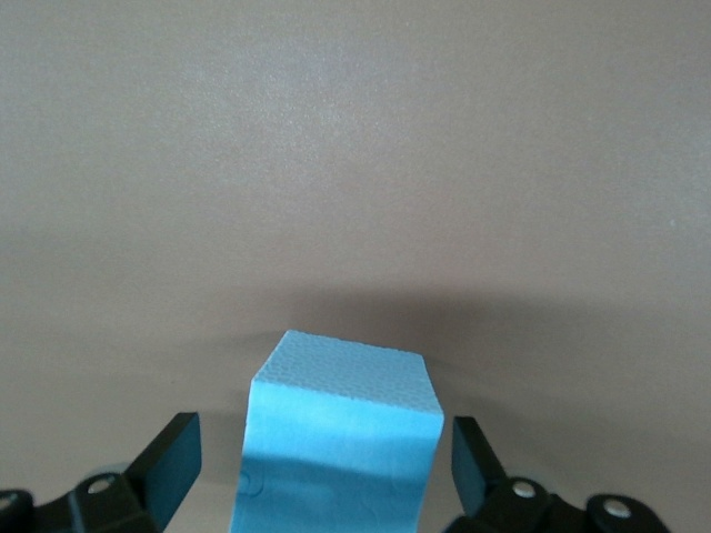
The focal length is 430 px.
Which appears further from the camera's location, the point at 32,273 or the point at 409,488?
the point at 32,273

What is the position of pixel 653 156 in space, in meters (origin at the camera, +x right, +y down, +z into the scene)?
(0.120, -0.046, 0.173)

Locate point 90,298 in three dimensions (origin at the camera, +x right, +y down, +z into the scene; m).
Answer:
(-0.118, 0.013, 0.188)

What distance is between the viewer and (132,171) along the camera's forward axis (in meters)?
0.18

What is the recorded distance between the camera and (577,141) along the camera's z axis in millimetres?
173

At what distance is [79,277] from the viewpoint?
18.7 cm

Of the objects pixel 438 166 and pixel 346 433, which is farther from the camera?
pixel 438 166

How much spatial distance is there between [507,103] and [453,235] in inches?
2.25

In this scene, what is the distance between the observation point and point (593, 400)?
7.33 inches

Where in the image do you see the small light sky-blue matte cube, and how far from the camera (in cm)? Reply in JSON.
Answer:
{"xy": [339, 439], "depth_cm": 13.0}

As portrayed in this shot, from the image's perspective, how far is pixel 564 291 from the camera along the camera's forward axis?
181mm

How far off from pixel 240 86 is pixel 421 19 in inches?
3.05

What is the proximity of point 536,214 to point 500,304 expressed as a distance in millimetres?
40

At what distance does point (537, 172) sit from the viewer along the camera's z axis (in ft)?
0.57

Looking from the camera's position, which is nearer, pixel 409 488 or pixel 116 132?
pixel 409 488

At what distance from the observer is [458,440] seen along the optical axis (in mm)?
138

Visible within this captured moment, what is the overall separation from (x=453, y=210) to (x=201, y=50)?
0.12 m

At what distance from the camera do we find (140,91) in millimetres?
177
